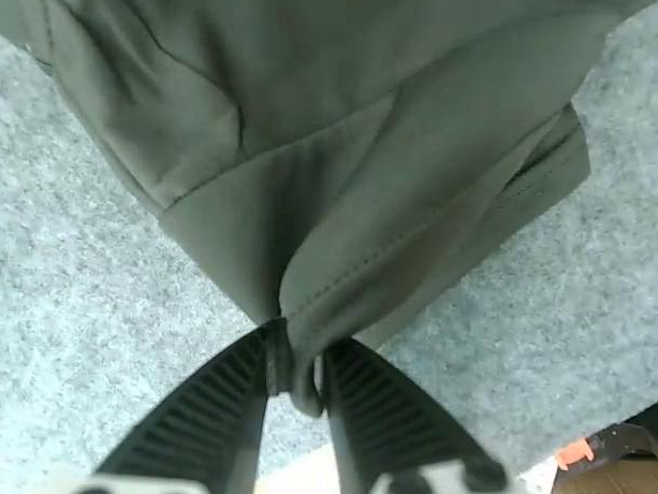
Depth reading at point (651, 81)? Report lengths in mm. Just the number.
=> 174
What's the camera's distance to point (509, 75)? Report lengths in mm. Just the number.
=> 152
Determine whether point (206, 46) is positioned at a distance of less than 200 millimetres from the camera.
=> Yes.
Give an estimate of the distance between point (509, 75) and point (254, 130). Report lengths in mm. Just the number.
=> 83
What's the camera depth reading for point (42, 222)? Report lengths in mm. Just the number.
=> 188
